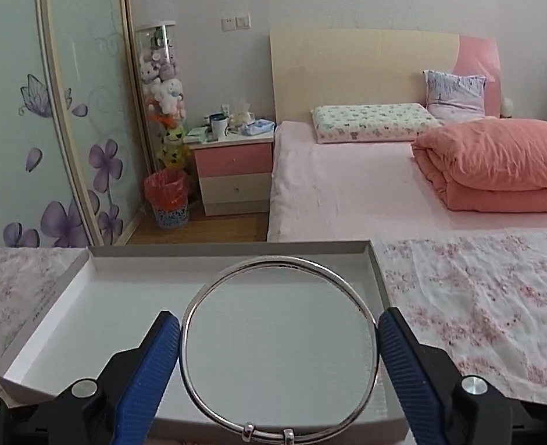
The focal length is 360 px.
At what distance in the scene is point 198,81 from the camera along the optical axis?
209.8 cm

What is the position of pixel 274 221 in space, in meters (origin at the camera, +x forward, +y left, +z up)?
(1.153, -0.002, 0.004)

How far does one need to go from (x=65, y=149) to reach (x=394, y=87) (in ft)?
6.003

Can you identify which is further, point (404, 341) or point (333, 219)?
point (333, 219)

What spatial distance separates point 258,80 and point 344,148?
800 millimetres

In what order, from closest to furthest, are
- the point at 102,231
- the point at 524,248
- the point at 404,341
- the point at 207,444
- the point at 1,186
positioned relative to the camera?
the point at 404,341
the point at 207,444
the point at 524,248
the point at 1,186
the point at 102,231

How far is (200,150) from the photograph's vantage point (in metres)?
1.944

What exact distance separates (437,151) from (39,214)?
159.2cm

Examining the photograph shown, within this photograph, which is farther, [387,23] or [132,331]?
[387,23]

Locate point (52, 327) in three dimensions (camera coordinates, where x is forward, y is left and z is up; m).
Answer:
(0.307, 0.227, -0.107)

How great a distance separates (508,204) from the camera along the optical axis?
1.002m

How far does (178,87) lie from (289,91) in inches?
25.98

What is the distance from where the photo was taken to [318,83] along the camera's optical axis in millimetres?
2000

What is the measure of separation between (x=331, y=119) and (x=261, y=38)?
2.345ft

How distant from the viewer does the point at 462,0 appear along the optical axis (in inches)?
68.64

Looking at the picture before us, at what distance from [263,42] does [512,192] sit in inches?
64.39

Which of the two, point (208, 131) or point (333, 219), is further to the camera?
point (208, 131)

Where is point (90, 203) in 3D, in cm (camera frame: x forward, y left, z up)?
(158.8, 89.1, 9.1)

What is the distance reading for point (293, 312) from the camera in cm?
32.0

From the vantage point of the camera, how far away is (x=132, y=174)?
2068 millimetres

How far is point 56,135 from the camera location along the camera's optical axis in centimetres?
134.1

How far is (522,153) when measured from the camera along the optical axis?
952 mm

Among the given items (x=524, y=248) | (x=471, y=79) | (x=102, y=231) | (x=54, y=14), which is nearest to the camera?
(x=524, y=248)
